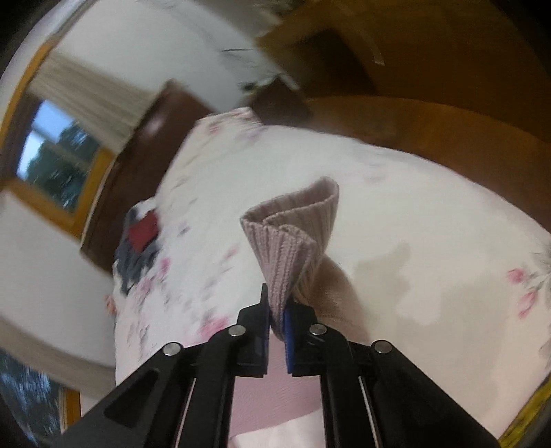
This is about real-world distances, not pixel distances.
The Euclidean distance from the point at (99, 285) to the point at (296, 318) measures 248.7 cm.
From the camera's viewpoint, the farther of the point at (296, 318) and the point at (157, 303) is the point at (157, 303).
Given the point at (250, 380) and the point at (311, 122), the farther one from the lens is the point at (311, 122).
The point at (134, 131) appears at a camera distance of 123.0 cm.
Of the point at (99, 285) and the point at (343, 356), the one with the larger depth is the point at (99, 285).
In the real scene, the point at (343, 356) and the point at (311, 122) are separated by 158.7 cm, point to point.
